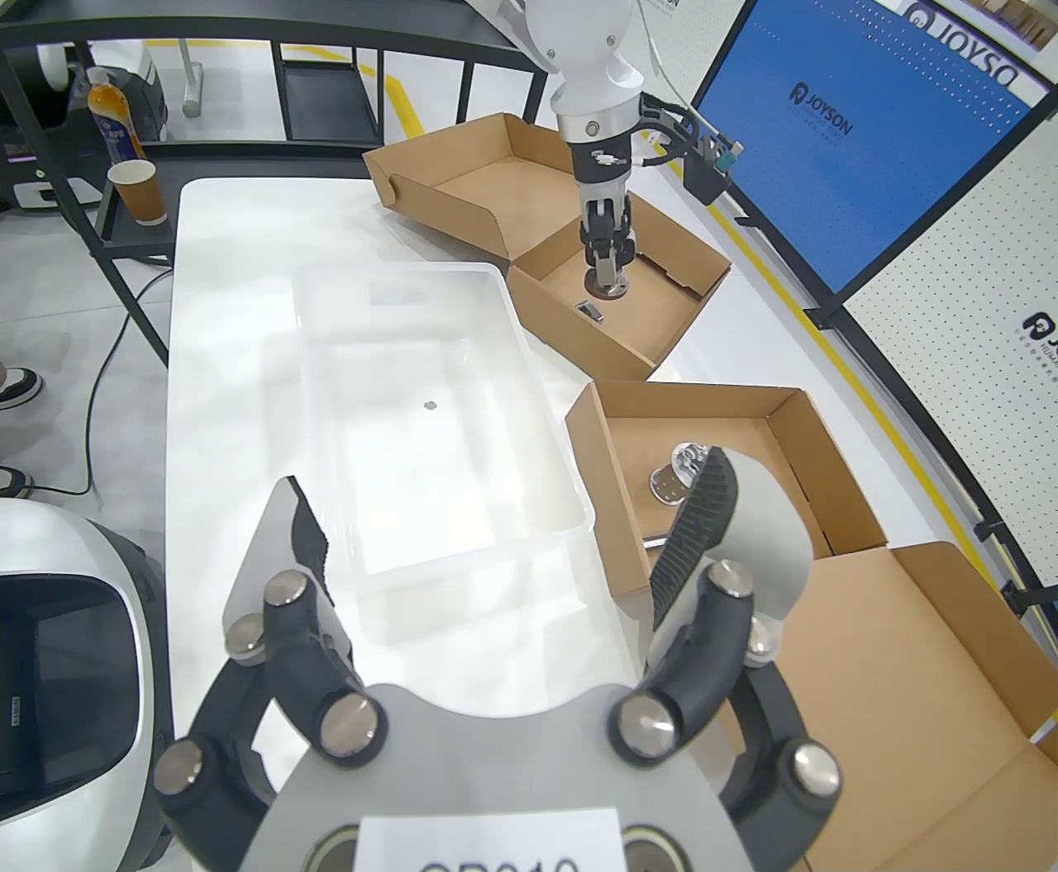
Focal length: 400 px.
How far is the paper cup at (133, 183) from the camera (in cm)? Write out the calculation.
Real size ≈ 11.7 cm
Edge pixels: (128, 160), (144, 225)
Apparent size = sqrt((144 - 128)^2 + (225 - 160)^2) = 67 px
Depth = focal length * real size / apparent size = 400 * 11.7 / 67 = 69.9 cm
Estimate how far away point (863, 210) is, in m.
1.417
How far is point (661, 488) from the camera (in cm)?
42.5
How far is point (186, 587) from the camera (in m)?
0.281
